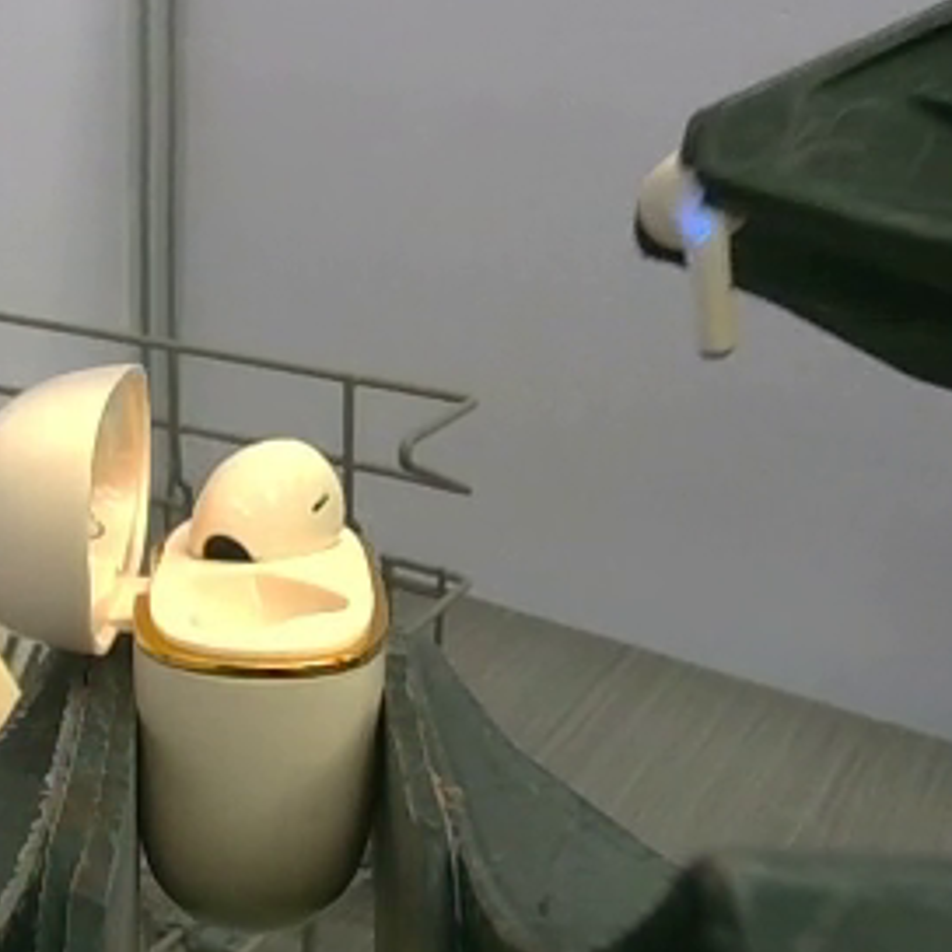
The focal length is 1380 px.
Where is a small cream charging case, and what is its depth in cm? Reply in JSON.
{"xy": [257, 652], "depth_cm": 11.5}
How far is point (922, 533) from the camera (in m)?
0.790
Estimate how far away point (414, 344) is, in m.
0.954
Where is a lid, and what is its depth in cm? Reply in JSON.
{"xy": [54, 484], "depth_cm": 12.1}
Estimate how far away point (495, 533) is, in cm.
94.8
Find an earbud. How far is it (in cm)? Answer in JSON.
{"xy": [271, 505], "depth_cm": 13.4}
